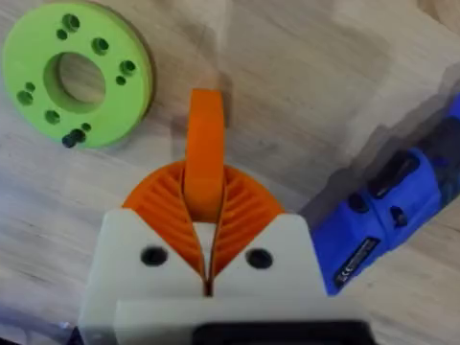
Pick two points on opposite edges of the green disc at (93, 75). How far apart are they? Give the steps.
True span ≈ 9.2 cm
Edges: (4, 75), (151, 75)
Span in the image = 151 - 4 = 147 px
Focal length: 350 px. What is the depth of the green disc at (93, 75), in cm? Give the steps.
Distance from the camera = focal length × true span / span in the image = 350 × 9.2 / 147 = 21.9 cm
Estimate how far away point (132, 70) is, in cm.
21.9
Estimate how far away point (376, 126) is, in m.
0.246
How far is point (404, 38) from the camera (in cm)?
21.9
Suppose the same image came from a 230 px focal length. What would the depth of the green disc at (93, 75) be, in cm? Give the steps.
Distance from the camera = focal length × true span / span in the image = 230 × 9.2 / 147 = 14.4 cm
